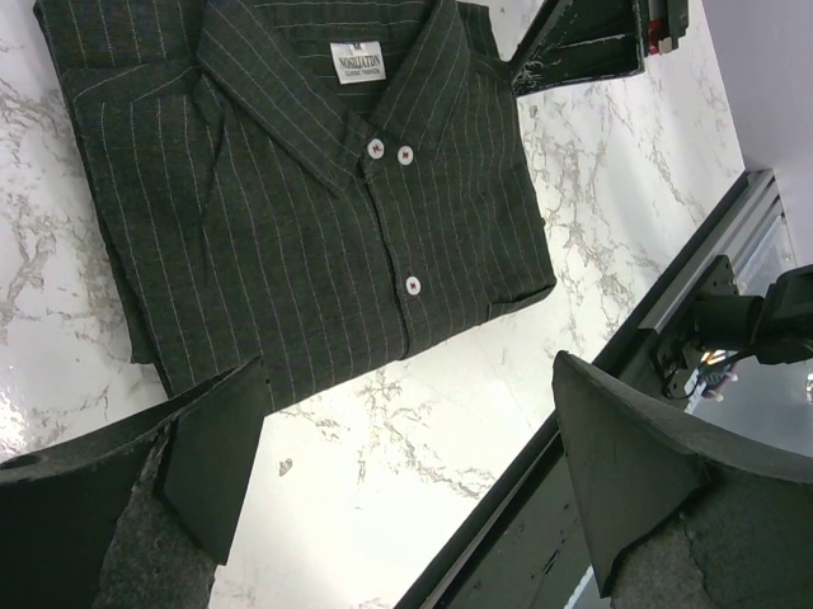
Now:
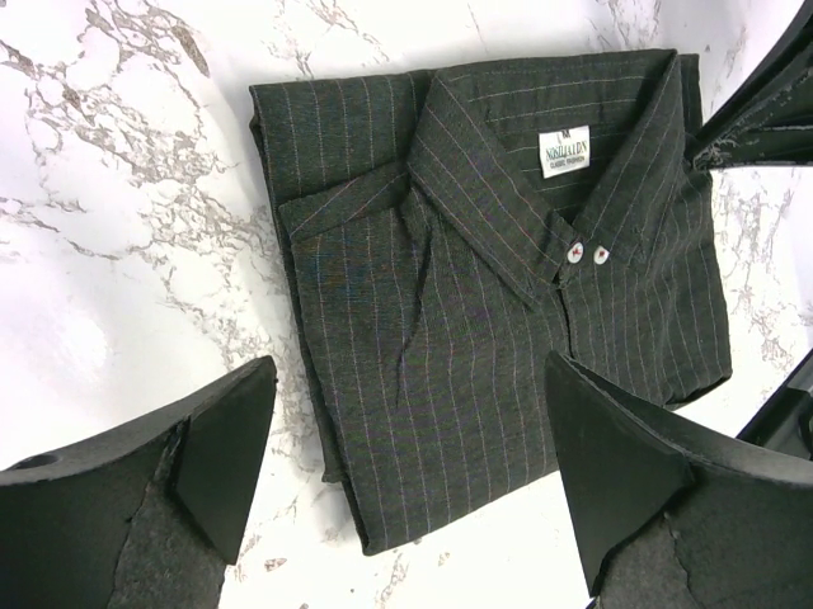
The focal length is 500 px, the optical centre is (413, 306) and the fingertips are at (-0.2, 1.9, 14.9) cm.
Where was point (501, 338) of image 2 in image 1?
[304, 217]
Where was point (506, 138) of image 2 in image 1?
[297, 44]
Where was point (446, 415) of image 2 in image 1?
[259, 296]
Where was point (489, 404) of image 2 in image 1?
[304, 287]
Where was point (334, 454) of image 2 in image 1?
[141, 333]
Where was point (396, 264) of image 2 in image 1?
[191, 142]
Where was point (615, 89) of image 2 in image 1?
[399, 12]
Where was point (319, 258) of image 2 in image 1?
[104, 124]
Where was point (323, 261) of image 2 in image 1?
[108, 127]
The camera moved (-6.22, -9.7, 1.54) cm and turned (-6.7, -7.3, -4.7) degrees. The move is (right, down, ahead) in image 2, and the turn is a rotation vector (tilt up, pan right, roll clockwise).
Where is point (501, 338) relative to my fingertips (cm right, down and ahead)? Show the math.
In image 1: (304, 217)
Lens distortion: small
Without the rotation = (304, 217) rotated by (6.7, 7.3, 4.7) degrees = (377, 151)
Parallax in y = 151 - 338 = -187 px
Pixels from centre = 151 - 306 = -155 px
Depth = (focal length * move down - pixels from centre * move ahead) / parallax = (500 * (-9.7) - (-155) * 1.54) / (-187) = (-4850 - (-238.7)) / (-187) = -4611.3 / (-187) = 24.7 cm
Right of the camera = (x - centre x) * depth / focal length = (501 - 413) * 24.7 / 500 = 4.3 cm
Down from the camera = (y - centre y) * depth / focal length = (338 - 306) * 24.7 / 500 = 1.6 cm
From the fingertips = (right, down, depth) - fingertips = (4.3, 1.6, 24.7) - (-0.2, 1.9, 14.9) = (4.5, -0.3, 9.8) cm
Between the fingers? no
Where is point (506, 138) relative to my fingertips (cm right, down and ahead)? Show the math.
In image 1: (297, 44)
Lens distortion: small
Without the rotation = (297, 44) rotated by (6.7, 7.3, 4.7) degrees = (382, -36)
Parallax in y = -36 - 138 = -174 px
Pixels from centre = -36 - 306 = -342 px
Depth = (focal length * move down - pixels from centre * move ahead) / parallax = (500 * (-9.7) - (-342) * 1.54) / (-174) = (-4850 - (-526.68)) / (-174) = -4323.32 / (-174) = 24.8 cm
Right of the camera = (x - centre x) * depth / focal length = (506 - 413) * 24.8 / 500 = 4.6 cm
Down from the camera = (y - centre y) * depth / focal length = (138 - 306) * 24.8 / 500 = -8.3 cm
From the fingertips = (right, down, depth) - fingertips = (4.6, -8.3, 24.8) - (-0.2, 1.9, 14.9) = (4.8, -10.2, 9.9) cm
Between the fingers? no
